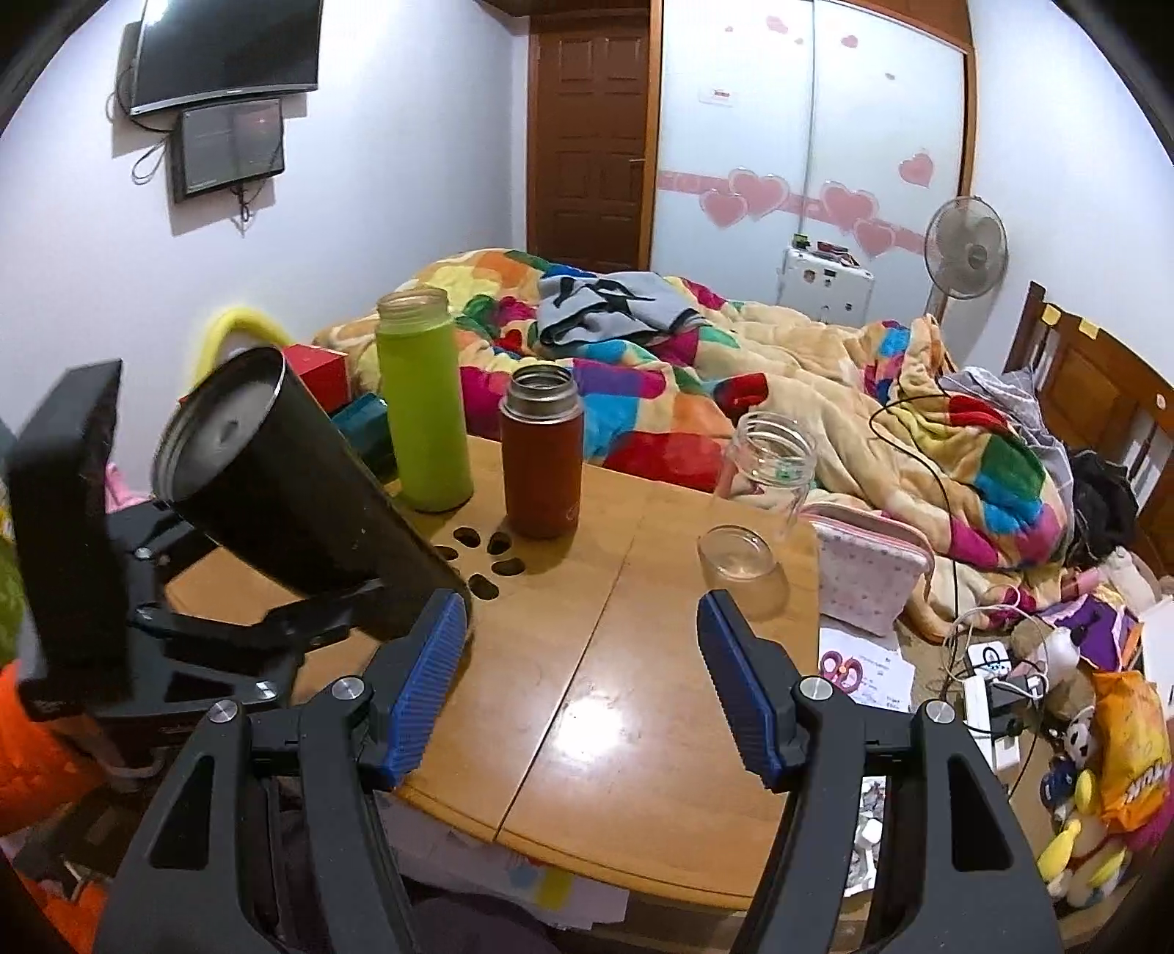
Input: what depth is the table at pixel [624, 720] at
(in m)
Output: Close to 0.243 m.
Input: Tell me how wide the brown flask at pixel [541, 459] is. (in m)
Output: Somewhere near 0.058 m.
Input: How far is the table at pixel [624, 720] away from the green bottle at pixel [424, 400]? (in m)
Output: I get 0.258 m.
